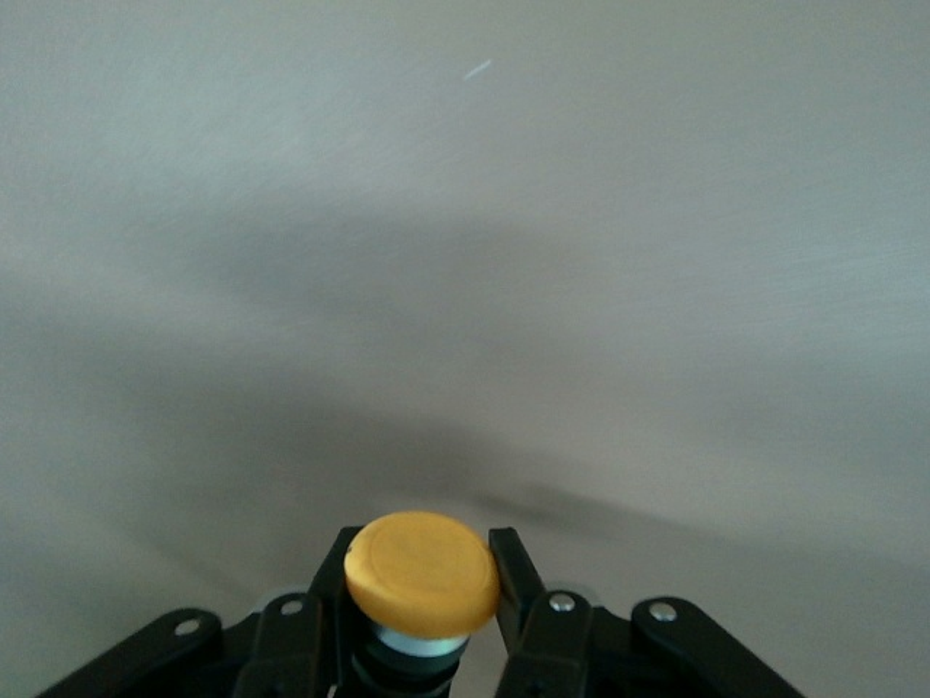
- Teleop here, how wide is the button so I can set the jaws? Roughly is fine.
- 4 cm
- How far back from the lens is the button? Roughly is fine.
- 13 cm
